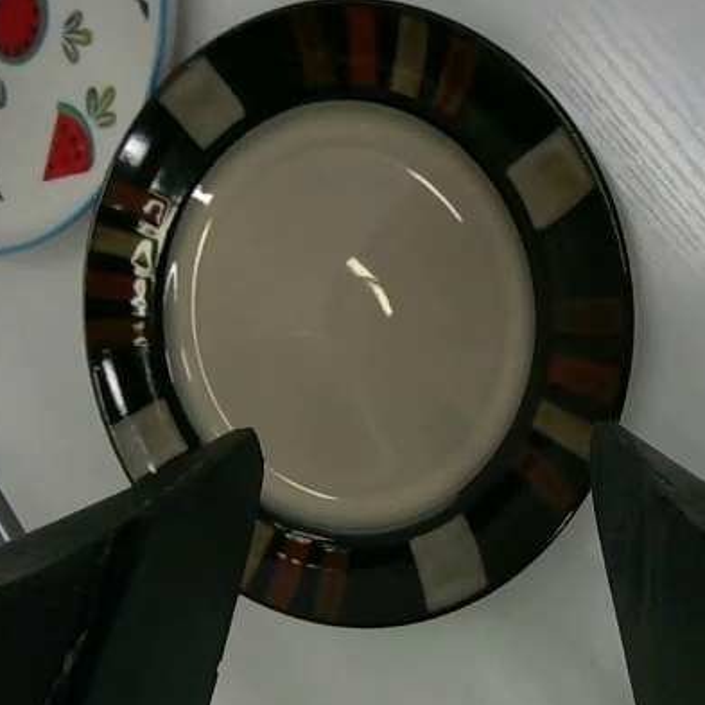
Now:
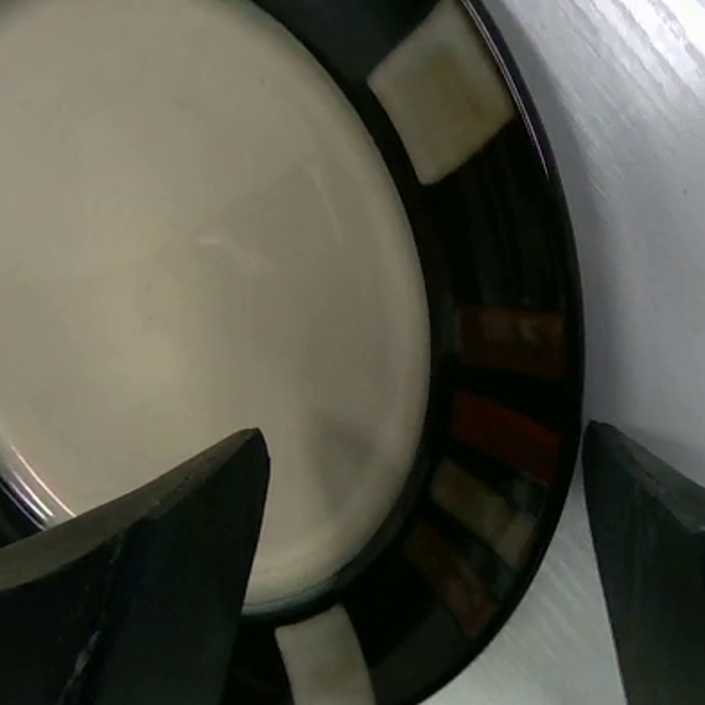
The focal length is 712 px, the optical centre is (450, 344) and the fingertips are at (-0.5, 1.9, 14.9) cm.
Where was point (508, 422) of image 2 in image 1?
[585, 372]
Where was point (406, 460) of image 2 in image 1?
[512, 408]
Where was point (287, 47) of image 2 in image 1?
[455, 153]
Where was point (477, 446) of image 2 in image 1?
[566, 386]
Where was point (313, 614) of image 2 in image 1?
[438, 525]
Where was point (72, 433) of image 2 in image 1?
[265, 409]
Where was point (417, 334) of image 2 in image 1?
[525, 328]
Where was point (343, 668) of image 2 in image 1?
[460, 559]
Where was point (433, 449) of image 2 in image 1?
[536, 396]
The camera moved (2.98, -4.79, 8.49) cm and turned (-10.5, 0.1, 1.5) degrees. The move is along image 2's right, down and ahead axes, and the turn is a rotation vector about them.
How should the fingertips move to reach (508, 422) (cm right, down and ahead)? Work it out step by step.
Same point in image 1: (585, 372)
Lens distortion: small
Without the rotation = (585, 372) rotated by (10.5, -0.1, -1.5) degrees = (584, 237)
Shift in y = 237 - 422 = -185 px
Pixels from centre = 237 - 344 = -107 px
Depth = (focal length × move down - pixels from centre × move ahead) / shift = (712 × (-4.79) - (-107) × 8.49) / (-185) = (-3410.48 - (-908.43)) / (-185) = -2502.05 / (-185) = 13.5 cm
Right of the camera = (x - centre x) × depth / focal length = (508 - 450) × 13.5 / 712 = 1.1 cm
Down from the camera = (y - centre y) × depth / focal length = (422 - 344) × 13.5 / 712 = 1.5 cm
Offset = (right, down, depth) - fingertips = (1.1, 1.5, 13.5) - (-0.5, 1.9, 14.9) = (1.6, -0.4, -1.4) cm
Is that point where the fingertips would close? maybe
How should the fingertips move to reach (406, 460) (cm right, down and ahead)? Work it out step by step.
Same point in image 1: (512, 408)
Lens distortion: small
Without the rotation = (512, 408) rotated by (10.5, -0.1, -1.5) degrees = (511, 276)
Shift in y = 276 - 460 = -184 px
Pixels from centre = 276 - 344 = -68 px
Depth = (focal length × move down - pixels from centre × move ahead) / shift = (712 × (-4.79) - (-68) × 8.49) / (-184) = (-3410.48 - (-577.32)) / (-184) = -2833.16 / (-184) = 15.4 cm
Right of the camera = (x - centre x) × depth / focal length = (406 - 450) × 15.4 / 712 = -1.0 cm
Down from the camera = (y - centre y) × depth / focal length = (460 - 344) × 15.4 / 712 = 2.5 cm
Offset = (right, down, depth) - fingertips = (-1.0, 2.5, 15.4) - (-0.5, 1.9, 14.9) = (-0.5, 0.6, 0.5) cm
Is that point where the fingertips would close? yes
